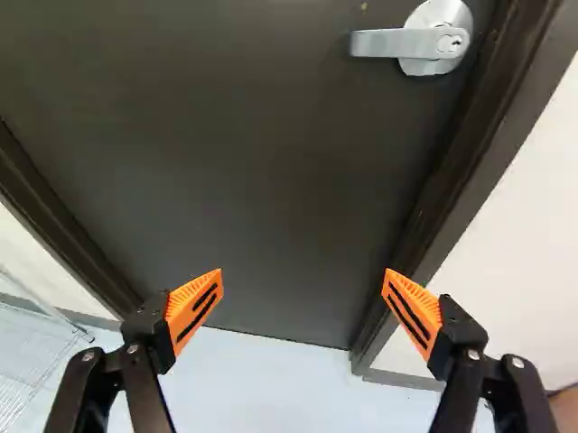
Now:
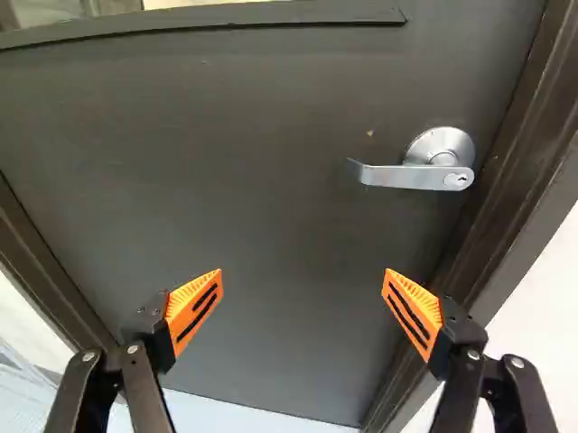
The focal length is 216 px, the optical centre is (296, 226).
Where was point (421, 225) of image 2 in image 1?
[414, 124]
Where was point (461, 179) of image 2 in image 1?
[455, 43]
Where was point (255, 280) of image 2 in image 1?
[247, 198]
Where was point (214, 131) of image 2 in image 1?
[194, 12]
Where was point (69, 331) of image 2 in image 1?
[72, 261]
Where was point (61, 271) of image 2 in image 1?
[56, 200]
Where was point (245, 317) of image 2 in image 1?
[240, 240]
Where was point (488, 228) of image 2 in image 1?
[481, 114]
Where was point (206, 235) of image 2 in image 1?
[195, 148]
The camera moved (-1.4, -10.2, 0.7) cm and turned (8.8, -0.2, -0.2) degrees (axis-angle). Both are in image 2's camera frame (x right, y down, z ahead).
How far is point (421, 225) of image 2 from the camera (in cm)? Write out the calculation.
Match in image 1: (414, 124)
Lens distortion: small
Without the rotation = (414, 124) rotated by (-8.8, 0.2, 0.2) degrees = (409, 162)
Disparity in y = 162 - 225 = -63 px
Pixels from centre = 162 - 226 = -64 px
Depth = (focal length · move down - pixels from centre · move ahead) / disparity = (216 · (-10.2) - (-64) · 0.7) / (-63) = (-2203.2 - (-44.8)) / (-63) = -2158.4 / (-63) = 34.3 cm
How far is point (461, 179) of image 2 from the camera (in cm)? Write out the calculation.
Match in image 1: (455, 43)
Lens distortion: too large to triangulate
Estimated depth ≈ 23.2 cm
